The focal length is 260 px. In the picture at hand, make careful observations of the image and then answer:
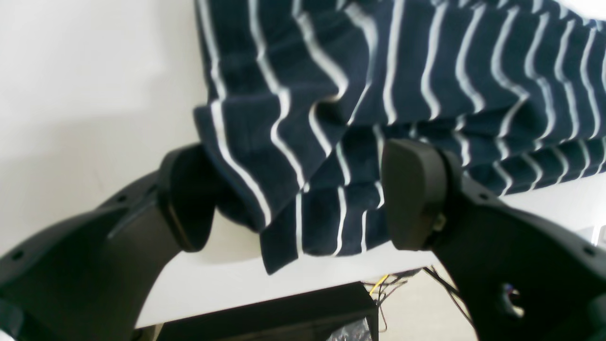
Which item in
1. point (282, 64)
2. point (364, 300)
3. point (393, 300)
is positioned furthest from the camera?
point (393, 300)

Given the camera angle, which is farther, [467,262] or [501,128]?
[501,128]

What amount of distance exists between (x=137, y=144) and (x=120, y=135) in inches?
0.43

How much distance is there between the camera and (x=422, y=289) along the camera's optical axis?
45.33 inches

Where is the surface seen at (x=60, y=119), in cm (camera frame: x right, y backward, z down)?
(-15.1, -15.5, -3.3)

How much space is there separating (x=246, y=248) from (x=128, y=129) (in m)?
0.113

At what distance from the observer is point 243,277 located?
0.196 metres

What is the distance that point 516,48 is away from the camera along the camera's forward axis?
6.92 inches

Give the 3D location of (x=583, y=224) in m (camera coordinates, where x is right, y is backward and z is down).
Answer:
(0.261, -0.239, 0.048)

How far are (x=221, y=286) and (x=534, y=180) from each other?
25.1 cm

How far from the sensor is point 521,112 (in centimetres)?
18.0

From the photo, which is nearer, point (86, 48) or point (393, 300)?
point (86, 48)

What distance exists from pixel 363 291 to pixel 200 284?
478mm

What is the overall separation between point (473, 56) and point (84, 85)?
247 millimetres

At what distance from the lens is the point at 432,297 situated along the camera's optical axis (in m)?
1.163

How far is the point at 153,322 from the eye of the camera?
192 millimetres

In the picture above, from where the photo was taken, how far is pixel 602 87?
0.197 metres

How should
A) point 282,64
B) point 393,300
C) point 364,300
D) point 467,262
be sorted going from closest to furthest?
point 467,262
point 282,64
point 364,300
point 393,300

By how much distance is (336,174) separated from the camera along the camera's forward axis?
0.170 metres

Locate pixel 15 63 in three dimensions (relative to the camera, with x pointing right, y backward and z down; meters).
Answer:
(-0.172, -0.147, -0.064)

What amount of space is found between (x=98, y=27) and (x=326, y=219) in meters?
0.184

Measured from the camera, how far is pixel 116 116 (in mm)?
161

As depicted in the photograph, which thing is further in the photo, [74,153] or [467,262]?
[74,153]
